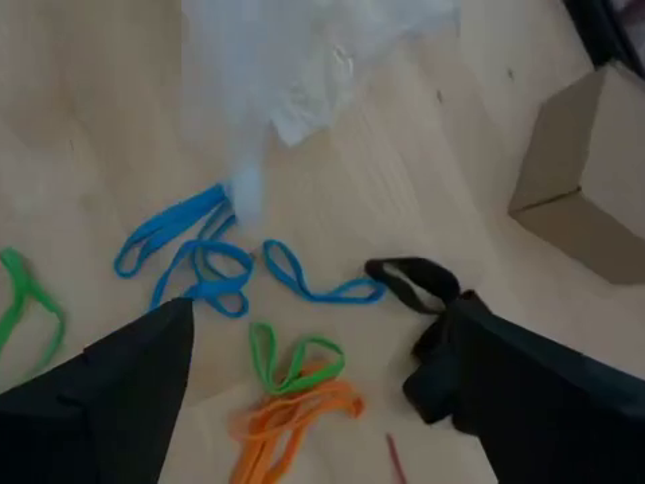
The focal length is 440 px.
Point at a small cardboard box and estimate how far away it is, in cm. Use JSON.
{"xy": [606, 188], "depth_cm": 25.6}
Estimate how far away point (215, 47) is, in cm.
25.6
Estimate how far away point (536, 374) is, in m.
0.07
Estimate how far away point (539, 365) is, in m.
0.07
